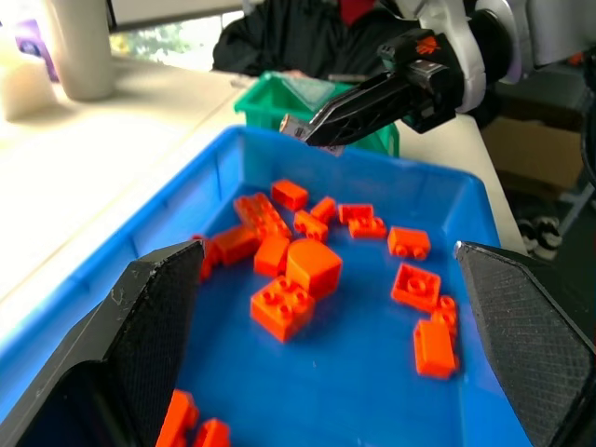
A string stretched from the green bin at pixel (279, 98) to the spot at pixel (547, 420) would measure 435 millimeters.
A string stretched from the spot at pixel (267, 170) to the spot at pixel (472, 17) would measure 202 millimeters.
A string stretched from the spot at pixel (269, 299) to the spot at pixel (241, 211) would measure 106 millimeters.
A string stretched from the spot at pixel (566, 303) to the spot at pixel (48, 83) would measure 596 millimeters.
Between the spot at pixel (547, 420) and the spot at pixel (269, 299), the one that comes first in depth is the spot at pixel (547, 420).
Measured from the camera, the farther of the spot at pixel (241, 211) and the green bin at pixel (279, 98) is the green bin at pixel (279, 98).
Measured from the camera, the spot at pixel (566, 303) is 64 millimeters away.
Along the camera's viewing axis, the spot at pixel (267, 170) is 352 millimeters out.
